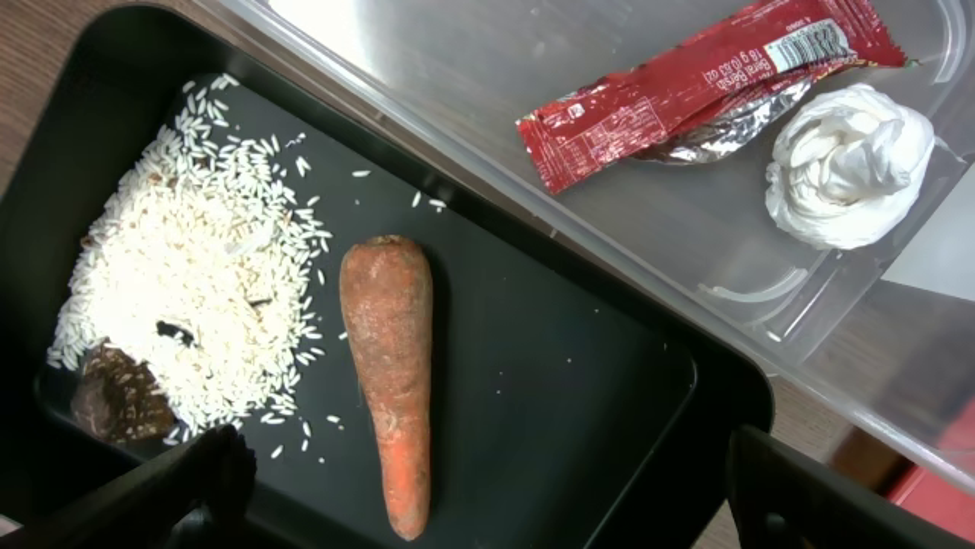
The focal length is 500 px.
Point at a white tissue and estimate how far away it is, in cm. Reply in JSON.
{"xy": [855, 145], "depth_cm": 15.8}
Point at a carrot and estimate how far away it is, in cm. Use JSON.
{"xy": [384, 281], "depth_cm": 17.3}
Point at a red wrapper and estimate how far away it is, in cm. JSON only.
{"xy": [789, 40], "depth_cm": 17.1}
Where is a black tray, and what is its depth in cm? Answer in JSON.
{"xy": [594, 401], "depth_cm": 21.6}
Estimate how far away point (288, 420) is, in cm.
21.5
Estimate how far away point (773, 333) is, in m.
0.210
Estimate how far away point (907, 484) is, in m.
0.222
